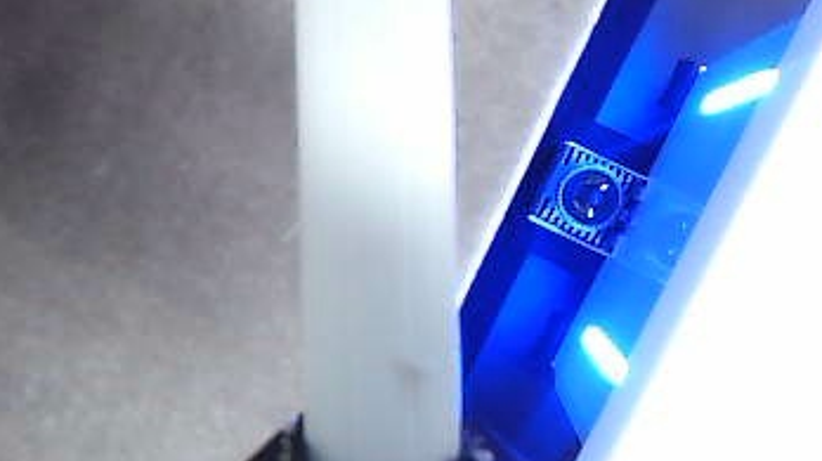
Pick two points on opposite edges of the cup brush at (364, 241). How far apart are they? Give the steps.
Actual span ≈ 1.7 cm
Opposite edges: (301, 242), (454, 240)
Span in the image = √((454 - 301)² + (242 - 240)²) = 153 px
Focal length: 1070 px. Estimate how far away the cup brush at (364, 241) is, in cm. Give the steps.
Distance = focal length · actual span / span in the image = 1070 · 1.7 / 153 = 11.9 cm
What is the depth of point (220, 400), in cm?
25.7
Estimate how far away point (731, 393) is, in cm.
26.1
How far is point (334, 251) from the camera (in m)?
0.116
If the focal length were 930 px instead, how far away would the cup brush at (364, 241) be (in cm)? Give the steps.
Distance = focal length · actual span / span in the image = 930 · 1.7 / 153 = 10.3 cm
